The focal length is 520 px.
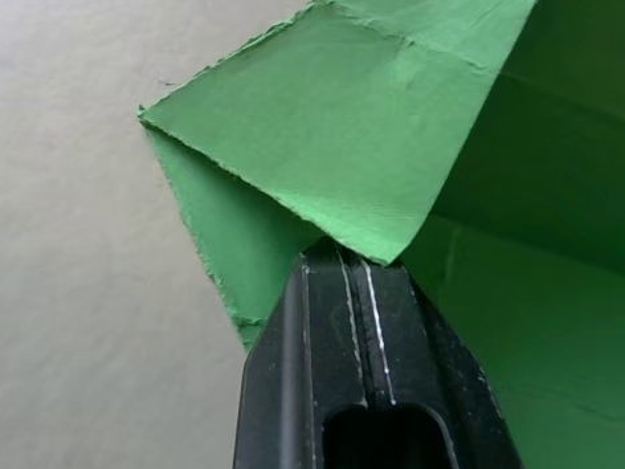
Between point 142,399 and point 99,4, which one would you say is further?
point 99,4

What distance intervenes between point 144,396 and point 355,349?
45mm

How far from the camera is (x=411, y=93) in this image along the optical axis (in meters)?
0.100

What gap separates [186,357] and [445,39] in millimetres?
76

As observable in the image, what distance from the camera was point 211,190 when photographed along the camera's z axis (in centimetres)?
10.3

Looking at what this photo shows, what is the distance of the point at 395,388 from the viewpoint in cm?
6.0

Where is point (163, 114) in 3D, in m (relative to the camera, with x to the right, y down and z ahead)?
(-0.033, -0.026, 0.113)

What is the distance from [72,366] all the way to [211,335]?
0.080 feet

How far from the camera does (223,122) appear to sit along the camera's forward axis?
106mm

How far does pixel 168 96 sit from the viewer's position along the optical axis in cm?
11.2

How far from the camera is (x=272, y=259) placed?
3.80 inches

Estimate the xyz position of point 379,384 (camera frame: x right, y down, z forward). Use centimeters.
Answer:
(0.8, 1.7, 6.1)

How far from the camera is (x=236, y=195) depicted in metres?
0.102

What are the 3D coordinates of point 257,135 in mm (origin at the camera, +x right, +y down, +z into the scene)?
(-11, -20, 103)

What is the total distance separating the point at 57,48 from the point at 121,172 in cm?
4.2

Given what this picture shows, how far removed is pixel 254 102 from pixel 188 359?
0.052m

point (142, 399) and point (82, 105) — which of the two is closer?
point (142, 399)

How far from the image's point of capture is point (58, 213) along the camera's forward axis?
10.3 cm

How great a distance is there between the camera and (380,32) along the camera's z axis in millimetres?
98
